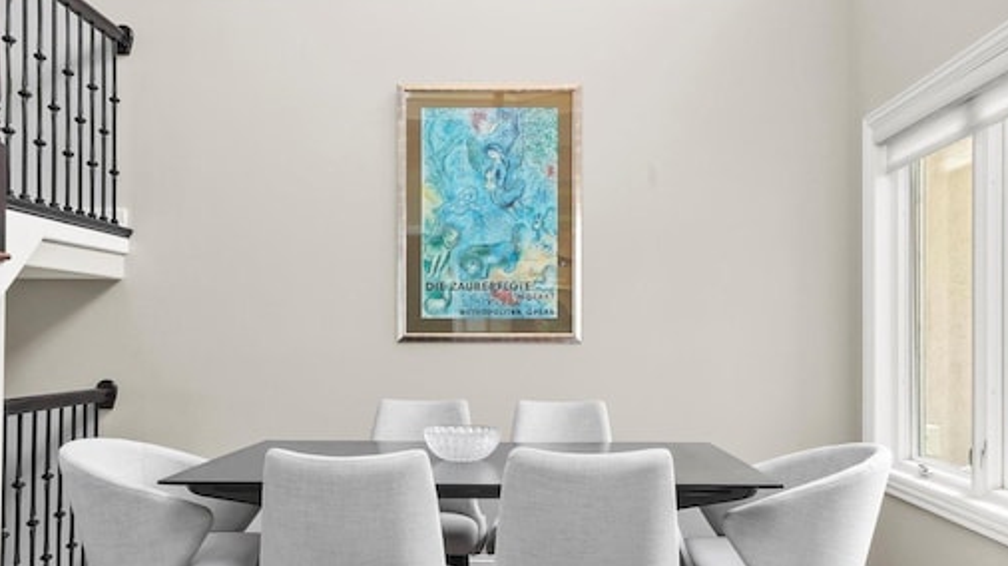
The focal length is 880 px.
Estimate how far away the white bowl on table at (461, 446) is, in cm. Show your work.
Edge pixels: (423, 440), (500, 440)
True span: about 25.1 cm
Span in pixels = 500 - 423 = 77 px
Distance from the camera = focal length * true span / span in pixels = 880 * 25.1 / 77 = 286.9 cm
